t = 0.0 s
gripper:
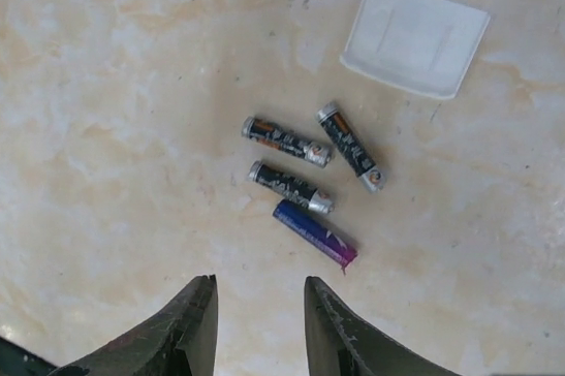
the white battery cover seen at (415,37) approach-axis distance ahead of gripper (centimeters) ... 9.0
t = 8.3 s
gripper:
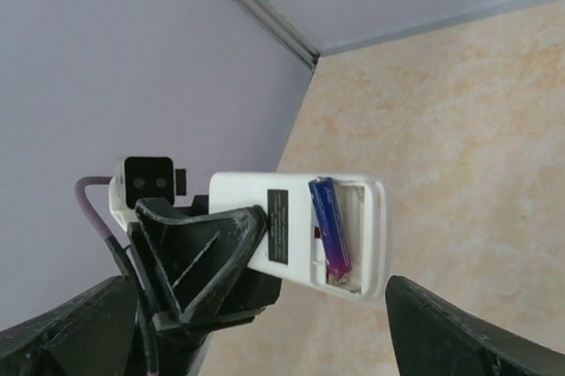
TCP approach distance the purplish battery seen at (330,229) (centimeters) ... 4.1
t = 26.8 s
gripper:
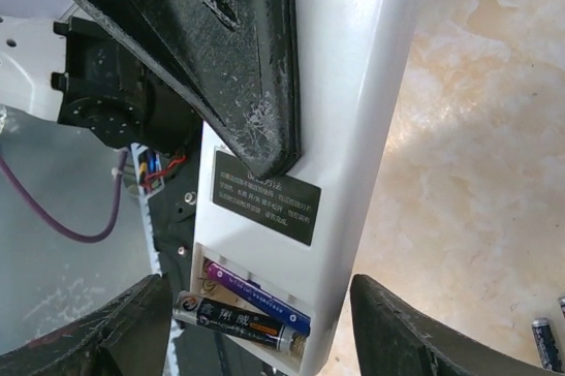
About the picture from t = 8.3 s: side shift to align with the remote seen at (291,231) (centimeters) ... 1.5 to the right
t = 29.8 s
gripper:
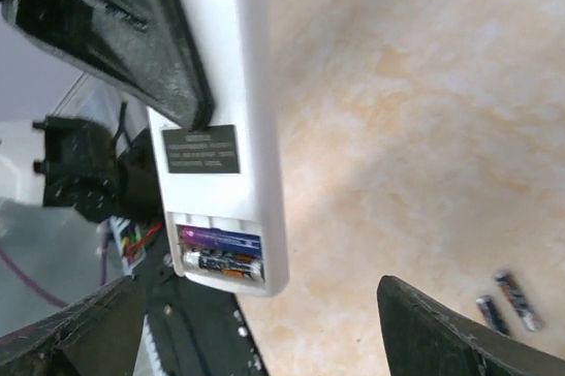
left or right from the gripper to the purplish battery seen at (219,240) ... left
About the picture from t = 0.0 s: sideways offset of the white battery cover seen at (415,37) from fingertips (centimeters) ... 6.3 to the right
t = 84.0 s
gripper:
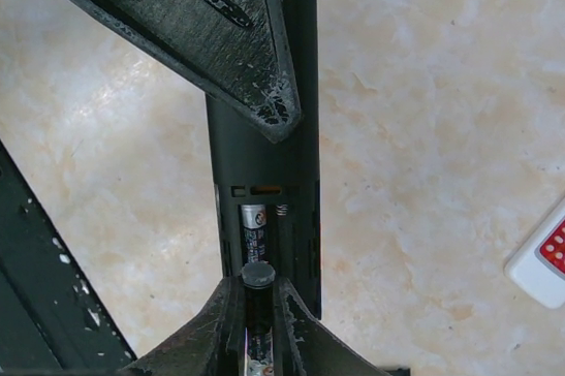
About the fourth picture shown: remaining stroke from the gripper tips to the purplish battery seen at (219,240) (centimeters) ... 2.5
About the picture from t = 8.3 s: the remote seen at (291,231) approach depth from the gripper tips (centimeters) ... 5.5
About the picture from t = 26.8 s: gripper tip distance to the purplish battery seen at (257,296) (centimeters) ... 1.0
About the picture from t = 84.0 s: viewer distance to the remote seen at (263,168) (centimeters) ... 15.1
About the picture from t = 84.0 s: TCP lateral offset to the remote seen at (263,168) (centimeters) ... 0.2 to the right
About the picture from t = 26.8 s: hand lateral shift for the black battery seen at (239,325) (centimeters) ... 0.6 to the left
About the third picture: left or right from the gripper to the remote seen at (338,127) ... right
